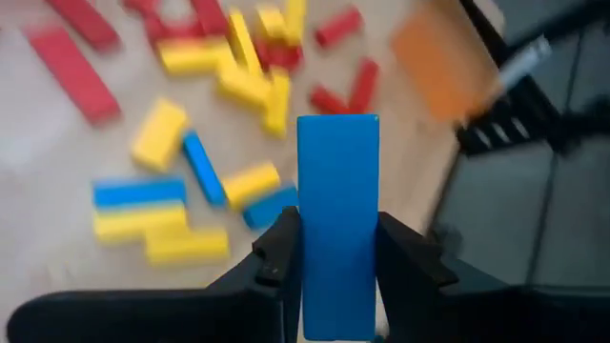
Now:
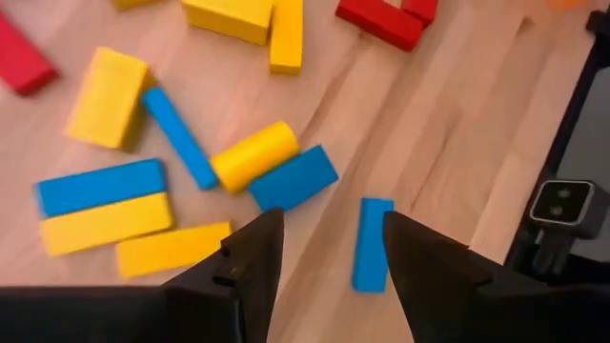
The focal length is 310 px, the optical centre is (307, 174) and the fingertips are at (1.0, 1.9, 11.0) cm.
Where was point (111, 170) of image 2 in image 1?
[150, 183]
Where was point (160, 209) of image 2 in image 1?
[181, 214]
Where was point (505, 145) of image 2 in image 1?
[405, 202]
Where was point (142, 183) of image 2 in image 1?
[171, 194]
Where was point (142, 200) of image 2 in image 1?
[169, 206]
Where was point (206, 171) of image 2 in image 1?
[218, 190]
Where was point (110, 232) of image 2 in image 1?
[142, 226]
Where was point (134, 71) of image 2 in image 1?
[178, 118]
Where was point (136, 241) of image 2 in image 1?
[162, 236]
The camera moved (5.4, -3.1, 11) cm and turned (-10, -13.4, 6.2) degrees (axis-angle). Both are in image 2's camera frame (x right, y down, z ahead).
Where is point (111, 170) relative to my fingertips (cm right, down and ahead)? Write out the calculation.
Same point in image 1: (150, 183)
Lens distortion: small
Without the rotation = (150, 183) rotated by (10, 13.4, -6.2) degrees = (231, 142)
Disparity in x = 231 - 111 = 120 px
Pixels from centre = 231 - 307 = -76 px
Depth = (focal length · move right - pixels from centre · move ahead) / disparity = (310 · 5.4 - (-76) · 11) / 120 = (1674 - (-836)) / 120 = 2510 / 120 = 20.9 cm
Right of the camera ≈ -13.4 cm
Down from the camera ≈ -0.3 cm
Offset = (right, down, depth) - fingertips = (-13.4, -0.3, 20.9) - (1.0, 1.9, 11.0) = (-14.4, -2.2, 9.9) cm
Between the fingers? no
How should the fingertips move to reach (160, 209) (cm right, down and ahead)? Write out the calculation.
Same point in image 1: (181, 214)
Lens distortion: small
Without the rotation = (181, 214) rotated by (10, 13.4, -6.2) degrees = (262, 167)
Disparity in x = 262 - 160 = 102 px
Pixels from centre = 262 - 307 = -45 px
Depth = (focal length · move right - pixels from centre · move ahead) / disparity = (310 · 5.4 - (-45) · 11) / 102 = (1674 - (-495)) / 102 = 2169 / 102 = 21.3 cm
Right of the camera = (x - centre x) · depth / focal length = (160 - 307) · 21.3 / 310 = -10.1 cm
Down from the camera = (y - centre y) · depth / focal length = (209 - 174) · 21.3 / 310 = 2.4 cm
Offset = (right, down, depth) - fingertips = (-10.1, 2.4, 21.3) - (1.0, 1.9, 11.0) = (-11.1, 0.5, 10.3) cm
Between the fingers? no
